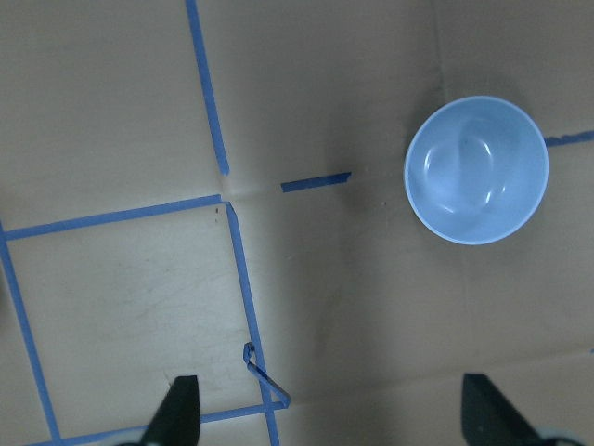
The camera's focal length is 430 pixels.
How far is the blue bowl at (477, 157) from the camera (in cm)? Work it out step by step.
Real size ≈ 13.5 cm
Edges: (476, 97), (476, 243)
Apparent size = 243 − 97 = 146 px
Distance = focal length × real size / apparent size = 430 × 13.5 / 146 = 39.8 cm
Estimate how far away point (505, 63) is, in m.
0.44
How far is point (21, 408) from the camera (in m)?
0.47
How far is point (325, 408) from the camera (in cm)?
48.7
